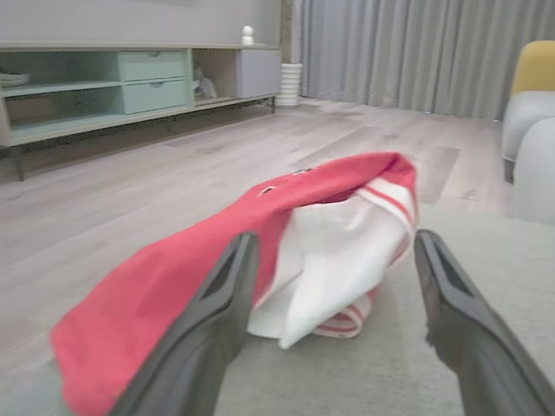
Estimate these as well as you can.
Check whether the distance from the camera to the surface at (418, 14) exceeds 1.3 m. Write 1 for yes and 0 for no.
1
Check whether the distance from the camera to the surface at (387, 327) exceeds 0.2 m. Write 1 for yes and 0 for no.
1
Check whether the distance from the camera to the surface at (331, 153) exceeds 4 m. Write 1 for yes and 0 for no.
0
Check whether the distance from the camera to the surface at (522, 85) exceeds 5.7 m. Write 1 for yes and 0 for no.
0
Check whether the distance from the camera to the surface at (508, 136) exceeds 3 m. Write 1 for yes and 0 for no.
0
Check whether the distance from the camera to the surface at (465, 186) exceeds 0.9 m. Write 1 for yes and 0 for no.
1
